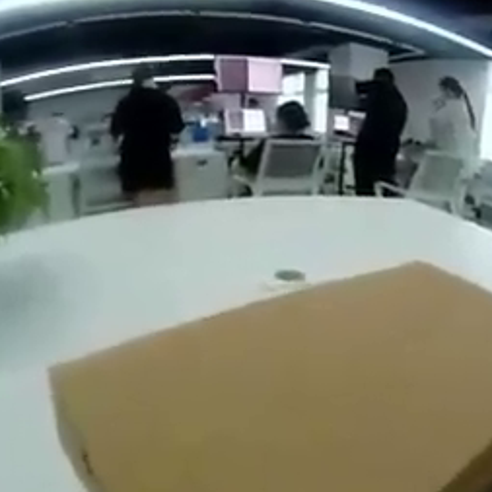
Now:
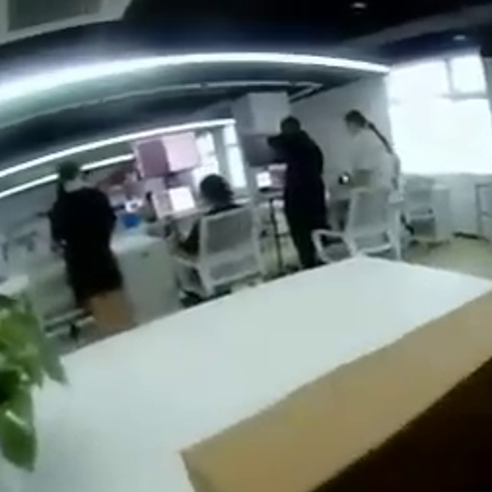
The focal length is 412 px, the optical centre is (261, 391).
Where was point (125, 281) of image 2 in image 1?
[177, 184]
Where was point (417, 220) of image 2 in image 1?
[486, 205]
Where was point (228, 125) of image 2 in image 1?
[322, 69]
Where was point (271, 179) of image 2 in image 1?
[348, 124]
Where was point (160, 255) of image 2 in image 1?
[217, 167]
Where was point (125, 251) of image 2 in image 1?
[183, 157]
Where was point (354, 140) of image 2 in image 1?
[442, 108]
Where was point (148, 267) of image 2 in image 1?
[203, 175]
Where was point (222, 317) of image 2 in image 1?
[244, 211]
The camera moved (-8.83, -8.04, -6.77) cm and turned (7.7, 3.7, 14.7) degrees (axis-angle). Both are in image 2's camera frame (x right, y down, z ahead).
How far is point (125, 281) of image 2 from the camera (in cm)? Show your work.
Match in image 1: (177, 184)
Lens distortion: too large to triangulate
Depth ≈ 289.9 cm
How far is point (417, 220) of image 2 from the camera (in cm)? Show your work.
Match in image 1: (486, 205)
Lens distortion: too large to triangulate
Depth ≈ 437.6 cm
